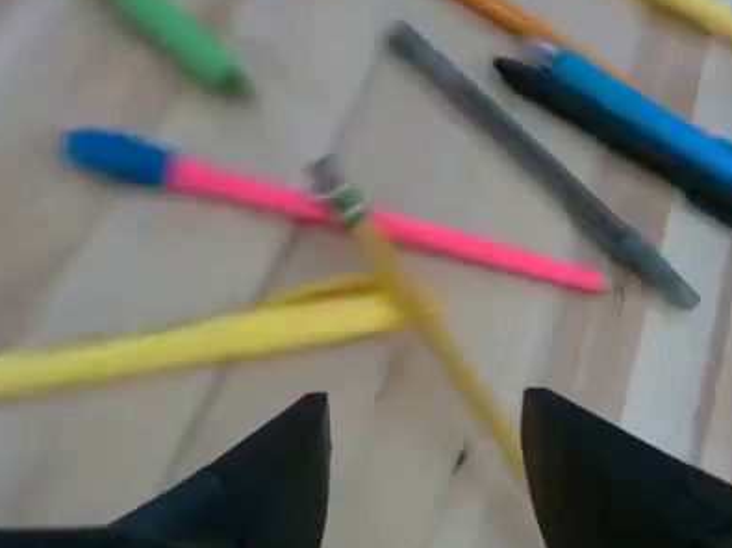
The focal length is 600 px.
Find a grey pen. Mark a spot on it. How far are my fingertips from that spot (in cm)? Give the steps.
Where the fingertips would meet: at (434, 420), depth ≈ 11.0 cm
Grey pen: at (623, 243), depth ≈ 22.4 cm
Ahead = object depth - fingertip depth = 22.4 - 11.0 = 11.4 cm
Right of the fingertips ≈ 8.2 cm
Down from the fingertips ≈ -4.6 cm
Total distance = √(ahead² + right² + down²) = √(11.4² + 8.2² + (-4.6)²) = 14.8 cm
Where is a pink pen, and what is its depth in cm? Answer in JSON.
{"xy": [117, 154], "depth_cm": 14.8}
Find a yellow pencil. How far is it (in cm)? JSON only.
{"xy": [343, 197], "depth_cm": 18.0}
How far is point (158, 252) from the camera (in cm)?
15.5
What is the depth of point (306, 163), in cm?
17.8
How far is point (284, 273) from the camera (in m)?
0.17
